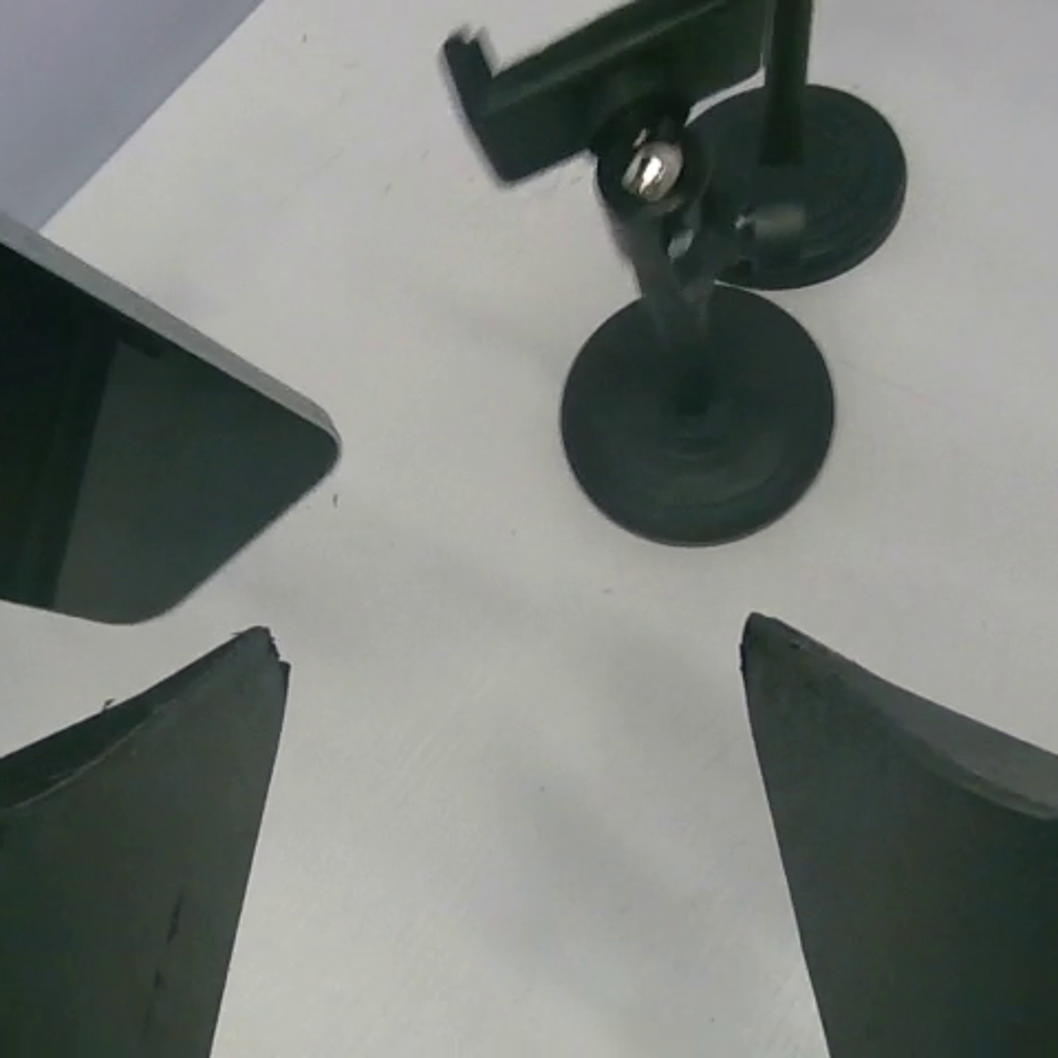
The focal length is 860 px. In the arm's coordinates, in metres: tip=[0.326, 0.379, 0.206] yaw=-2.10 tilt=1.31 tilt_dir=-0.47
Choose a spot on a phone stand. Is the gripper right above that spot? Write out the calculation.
Phone stand: pixel (697, 402)
Going straight down, the gripper lands at: (633, 792)
Error right in the image ≈ 0.037 m
Error up in the image ≈ 0.149 m
Image right, in the arm's axes = (cos(yaw), sin(yaw)) = (cos(-2.10), sin(-2.10)) = (-0.505, -0.863)
Image up, in the arm's axes = (-sin(yaw), cos(yaw)) = (0.863, -0.505)
Move = error right · image right + error up · image up = 0.037 · (-0.505, -0.863) + 0.149 · (0.863, -0.505) = (0.110, -0.107) m
Goal = tip + move = (0.326, 0.379) + (0.110, -0.107) = (0.436, 0.272) m
Distance to move = √(0.110² + (-0.107)²) = 0.153 m
Lined up (within 0.02 m)? 0.153 ≥ 0.02, so no
